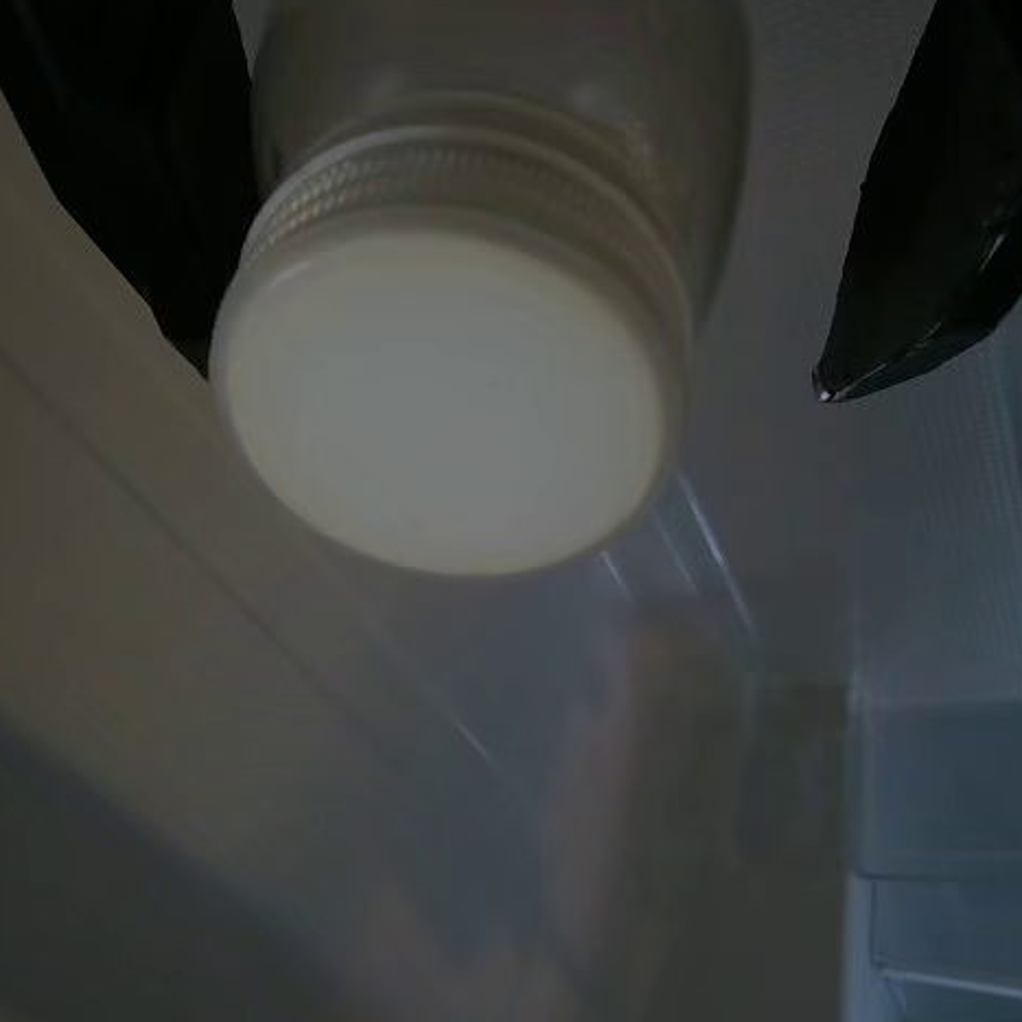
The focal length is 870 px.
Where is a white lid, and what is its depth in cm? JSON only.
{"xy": [445, 386], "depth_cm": 6.7}
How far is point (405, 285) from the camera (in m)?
0.062
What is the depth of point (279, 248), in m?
0.065
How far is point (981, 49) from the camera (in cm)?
7.1
